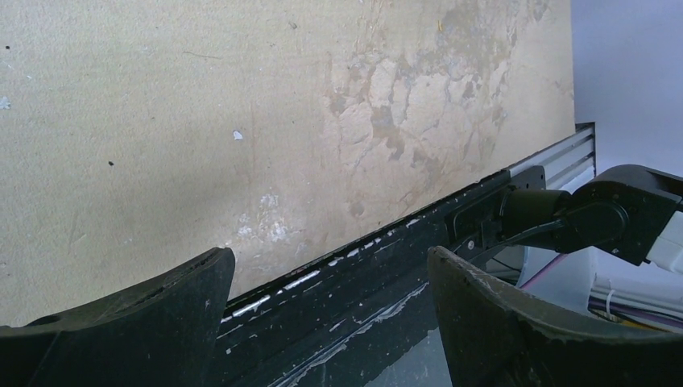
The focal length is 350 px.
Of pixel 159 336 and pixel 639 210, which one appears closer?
pixel 159 336

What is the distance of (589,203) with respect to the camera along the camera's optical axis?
11.60 inches

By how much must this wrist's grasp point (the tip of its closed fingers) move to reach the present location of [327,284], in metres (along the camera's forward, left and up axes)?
(0.109, 0.007, -0.040)

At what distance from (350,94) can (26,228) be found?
20.4 cm

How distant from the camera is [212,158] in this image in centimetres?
20.3

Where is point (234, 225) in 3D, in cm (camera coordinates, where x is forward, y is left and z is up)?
(21.4, 6.9, -1.7)

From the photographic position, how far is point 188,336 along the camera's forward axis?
106 mm

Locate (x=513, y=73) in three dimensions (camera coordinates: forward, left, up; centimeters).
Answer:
(40.6, -19.7, 14.6)

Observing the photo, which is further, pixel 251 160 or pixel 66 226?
pixel 251 160

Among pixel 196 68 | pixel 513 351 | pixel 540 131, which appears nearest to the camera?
pixel 513 351

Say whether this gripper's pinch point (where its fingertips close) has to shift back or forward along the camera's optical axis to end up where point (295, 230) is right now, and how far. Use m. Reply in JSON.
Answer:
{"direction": "forward", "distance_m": 0.093}

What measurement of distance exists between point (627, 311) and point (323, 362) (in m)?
0.566

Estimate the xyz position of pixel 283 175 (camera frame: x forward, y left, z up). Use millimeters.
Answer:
(233, 42, 15)

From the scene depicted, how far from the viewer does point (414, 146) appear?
309 millimetres

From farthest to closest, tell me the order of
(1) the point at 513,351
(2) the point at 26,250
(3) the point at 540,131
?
(3) the point at 540,131 → (2) the point at 26,250 → (1) the point at 513,351

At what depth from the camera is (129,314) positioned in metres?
0.078

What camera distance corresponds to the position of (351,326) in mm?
272

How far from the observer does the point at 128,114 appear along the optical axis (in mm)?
176

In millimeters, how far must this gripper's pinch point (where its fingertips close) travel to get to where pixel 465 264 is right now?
58

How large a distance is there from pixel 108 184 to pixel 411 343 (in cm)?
26.7

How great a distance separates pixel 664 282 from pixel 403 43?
57.8cm

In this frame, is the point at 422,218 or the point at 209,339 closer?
the point at 209,339

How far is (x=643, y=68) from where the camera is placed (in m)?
0.489

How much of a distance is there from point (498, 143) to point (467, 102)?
75mm

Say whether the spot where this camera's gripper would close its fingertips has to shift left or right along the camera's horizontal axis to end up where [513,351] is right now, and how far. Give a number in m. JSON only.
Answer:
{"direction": "right", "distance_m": 0.043}

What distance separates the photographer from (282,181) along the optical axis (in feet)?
0.761

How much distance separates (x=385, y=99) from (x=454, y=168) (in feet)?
0.367
